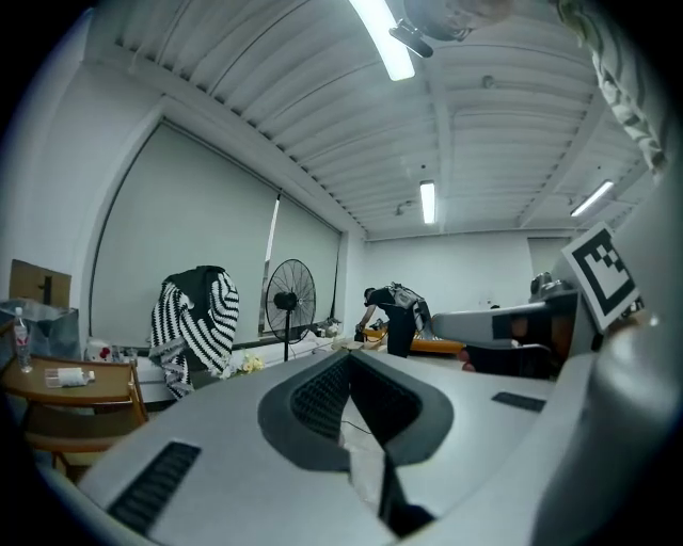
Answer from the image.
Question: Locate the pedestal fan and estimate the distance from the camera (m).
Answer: [290, 302], 1.5 m

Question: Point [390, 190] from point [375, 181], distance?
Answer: 0.3 m

